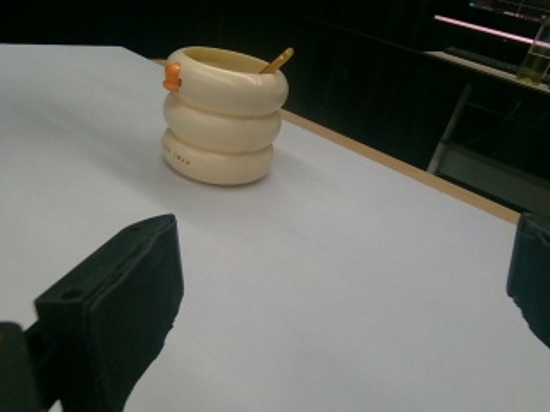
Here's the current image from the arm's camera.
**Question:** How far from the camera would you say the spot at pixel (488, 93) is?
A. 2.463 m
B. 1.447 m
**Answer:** B.

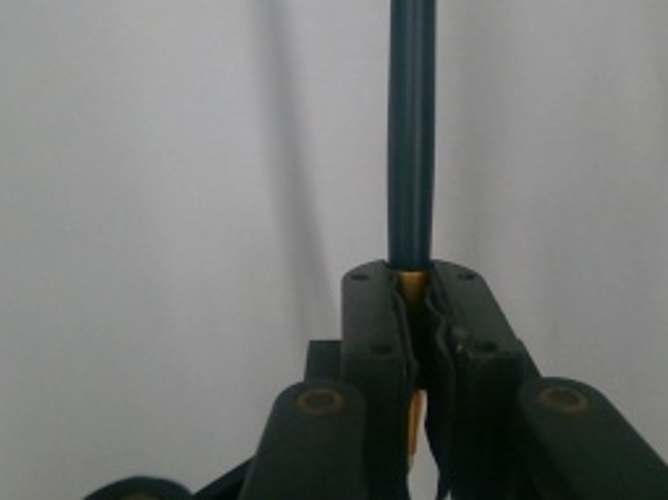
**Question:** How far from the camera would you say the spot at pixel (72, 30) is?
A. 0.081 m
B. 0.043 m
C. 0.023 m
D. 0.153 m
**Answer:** D.

